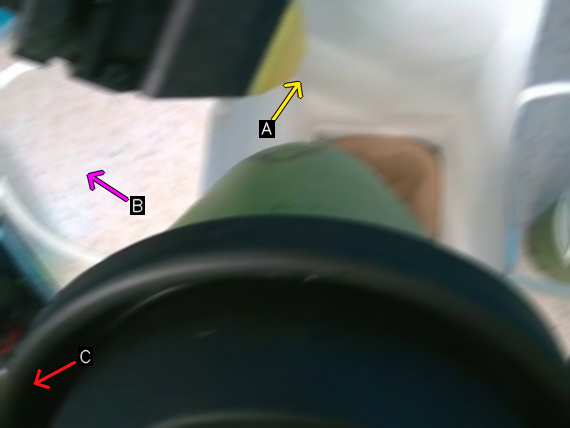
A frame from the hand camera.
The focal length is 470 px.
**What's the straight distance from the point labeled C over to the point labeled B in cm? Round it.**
Roughly 46 centimeters.

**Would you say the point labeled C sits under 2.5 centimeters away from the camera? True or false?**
False.

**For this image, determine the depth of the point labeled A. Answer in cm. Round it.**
Roughly 30 centimeters.

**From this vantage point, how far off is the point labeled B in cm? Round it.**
Roughly 49 centimeters.

